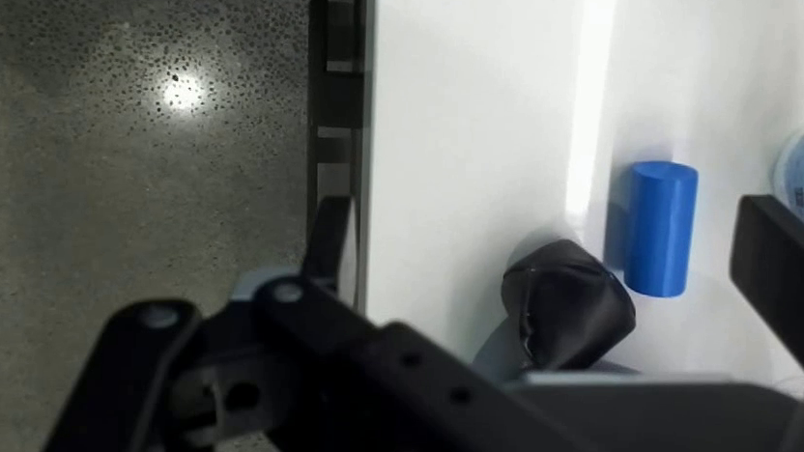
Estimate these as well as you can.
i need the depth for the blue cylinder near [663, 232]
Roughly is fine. 35cm
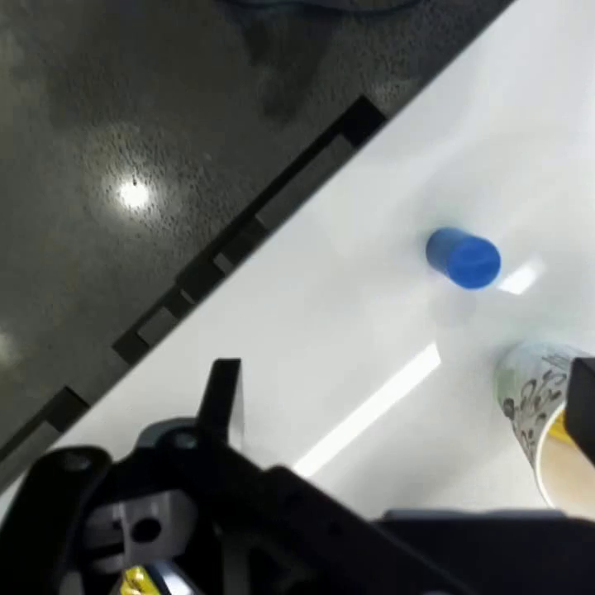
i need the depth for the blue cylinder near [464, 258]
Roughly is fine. 33cm
